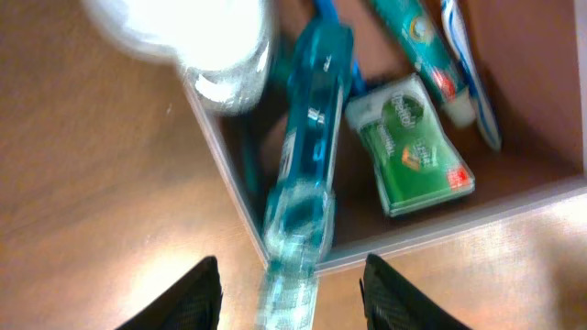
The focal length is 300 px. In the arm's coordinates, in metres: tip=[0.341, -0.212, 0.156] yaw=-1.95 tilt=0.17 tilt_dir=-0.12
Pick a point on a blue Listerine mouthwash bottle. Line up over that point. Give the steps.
Blue Listerine mouthwash bottle: at (300, 201)
Spot straight below the gripper: (297, 204)
Offset right in the image ≈ 0.001 m
Offset up in the image ≈ 0.001 m
Image right, in the arm's axes = (cos(yaw), sin(yaw)) = (cos(-1.95), sin(-1.95)) = (-0.370, -0.929)
Image up, in the arm's axes = (-sin(yaw), cos(yaw)) = (0.929, -0.370)
Move = offset right × image right + offset up × image up = 0.001 × (-0.370, -0.929) + 0.001 × (0.929, -0.370) = (0.001, -0.001) m
Goal = tip + move = (0.341, -0.212) + (0.001, -0.001) = (0.342, -0.213) m
Distance to move = √(0.001² + (-0.001)²) = 0.001 m
Already lined up (within 0.02 m)? 0.001 < 0.02, so yes
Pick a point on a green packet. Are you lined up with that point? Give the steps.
Green packet: at (425, 177)
Spot straight below the gripper: (297, 204)
Offset right in the image ≈ 0.081 m
Offset up in the image ≈ -0.002 m
Image right, in the arm's axes = (cos(yaw), sin(yaw)) = (cos(-1.95), sin(-1.95)) = (-0.370, -0.929)
Image up, in the arm's axes = (-sin(yaw), cos(yaw)) = (0.929, -0.370)
Move = offset right × image right + offset up × image up = 0.081 × (-0.370, -0.929) + (-0.002) × (0.929, -0.370) = (-0.032, -0.075) m
Goal = tip + move = (0.341, -0.212) + (-0.032, -0.075) = (0.309, -0.287) m
Distance to move = √((-0.032)² + (-0.075)²) = 0.082 m
Lined up (within 0.02 m)? 0.082 ≥ 0.02, so no
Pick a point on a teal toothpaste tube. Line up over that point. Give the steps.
Teal toothpaste tube: at (441, 78)
Spot straight below the gripper: (297, 204)
Offset right in the image ≈ 0.102 m
Offset up in the image ≈ 0.060 m
Image right, in the arm's axes = (cos(yaw), sin(yaw)) = (cos(-1.95), sin(-1.95)) = (-0.370, -0.929)
Image up, in the arm's axes = (-sin(yaw), cos(yaw)) = (0.929, -0.370)
Move = offset right × image right + offset up × image up = 0.102 × (-0.370, -0.929) + 0.060 × (0.929, -0.370) = (0.018, -0.117) m
Goal = tip + move = (0.341, -0.212) + (0.018, -0.117) = (0.359, -0.329) m
Distance to move = √(0.018² + (-0.117)²) = 0.118 m
Already lined up (within 0.02 m)? 0.118 ≥ 0.02, so no
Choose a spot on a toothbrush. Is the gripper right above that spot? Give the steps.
Toothbrush: at (453, 22)
Spot straight below the gripper: (297, 204)
Offset right in the image ≈ 0.107 m
Offset up in the image ≈ 0.099 m
Image right, in the arm's axes = (cos(yaw), sin(yaw)) = (cos(-1.95), sin(-1.95)) = (-0.370, -0.929)
Image up, in the arm's axes = (-sin(yaw), cos(yaw)) = (0.929, -0.370)
Move = offset right × image right + offset up × image up = 0.107 × (-0.370, -0.929) + 0.099 × (0.929, -0.370) = (0.052, -0.136) m
Goal = tip + move = (0.341, -0.212) + (0.052, -0.136) = (0.393, -0.348) m
Distance to move = √(0.052² + (-0.136)²) = 0.146 m
Lined up (within 0.02 m)? 0.146 ≥ 0.02, so no
